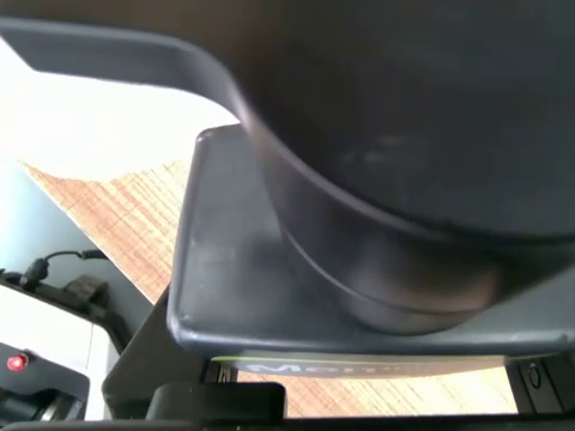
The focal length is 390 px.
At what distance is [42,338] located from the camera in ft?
2.63

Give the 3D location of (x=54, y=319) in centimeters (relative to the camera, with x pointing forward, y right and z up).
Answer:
(80.3, -45.4, -20.4)

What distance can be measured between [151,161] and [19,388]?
31.19 inches

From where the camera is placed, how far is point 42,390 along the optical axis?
2.665ft

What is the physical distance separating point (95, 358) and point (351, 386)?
70.6 centimetres

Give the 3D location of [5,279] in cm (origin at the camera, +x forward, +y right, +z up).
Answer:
(83.7, -56.8, -13.0)

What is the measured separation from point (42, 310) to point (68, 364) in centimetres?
11.8

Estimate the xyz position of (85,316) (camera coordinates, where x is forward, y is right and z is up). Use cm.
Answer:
(81.9, -40.4, -20.4)

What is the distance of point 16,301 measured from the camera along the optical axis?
80.2cm

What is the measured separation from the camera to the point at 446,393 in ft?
0.92

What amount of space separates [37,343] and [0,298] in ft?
0.36

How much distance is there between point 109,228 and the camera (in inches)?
10.11

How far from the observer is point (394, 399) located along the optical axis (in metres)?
0.28

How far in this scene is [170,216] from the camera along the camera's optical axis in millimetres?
259

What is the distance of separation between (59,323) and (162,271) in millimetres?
679

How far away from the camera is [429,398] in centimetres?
28.0

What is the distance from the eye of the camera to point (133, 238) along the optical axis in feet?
0.85
